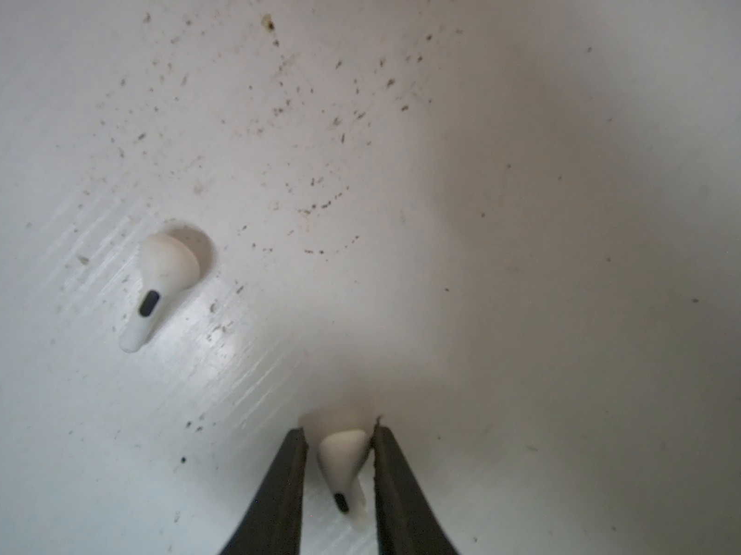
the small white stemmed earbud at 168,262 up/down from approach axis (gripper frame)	up 0.054 metres
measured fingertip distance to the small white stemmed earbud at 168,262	0.068 metres
